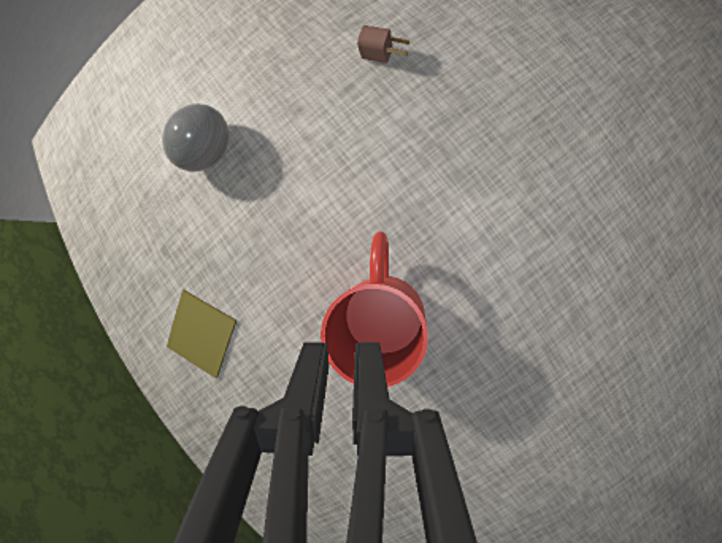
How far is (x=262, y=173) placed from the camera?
336 mm

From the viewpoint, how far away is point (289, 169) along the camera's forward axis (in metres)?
0.331

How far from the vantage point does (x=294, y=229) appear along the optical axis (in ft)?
1.095

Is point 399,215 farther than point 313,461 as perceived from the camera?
No

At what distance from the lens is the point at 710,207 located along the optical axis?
0.874 ft

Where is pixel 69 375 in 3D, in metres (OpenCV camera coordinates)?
(-0.487, 0.175, 0.457)

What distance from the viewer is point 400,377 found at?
24.2cm

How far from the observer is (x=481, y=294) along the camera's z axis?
1.024ft

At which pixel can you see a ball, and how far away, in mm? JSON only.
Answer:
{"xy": [195, 137], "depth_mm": 282}

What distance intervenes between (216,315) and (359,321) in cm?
14.5

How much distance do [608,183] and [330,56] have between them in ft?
0.981

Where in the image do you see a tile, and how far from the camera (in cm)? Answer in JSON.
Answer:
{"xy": [200, 334], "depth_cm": 35.0}

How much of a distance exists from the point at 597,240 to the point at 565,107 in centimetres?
13.2

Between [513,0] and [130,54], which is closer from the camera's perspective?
[513,0]

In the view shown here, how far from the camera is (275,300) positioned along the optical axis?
13.40 inches

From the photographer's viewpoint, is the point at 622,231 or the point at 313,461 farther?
the point at 313,461

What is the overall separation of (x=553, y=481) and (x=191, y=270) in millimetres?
445

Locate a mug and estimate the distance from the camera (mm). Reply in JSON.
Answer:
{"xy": [376, 321], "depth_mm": 323}

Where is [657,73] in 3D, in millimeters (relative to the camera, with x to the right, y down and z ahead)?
(327, -217, 267)

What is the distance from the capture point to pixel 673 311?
0.281 meters

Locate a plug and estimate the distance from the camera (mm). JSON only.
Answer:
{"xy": [378, 43], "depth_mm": 277}
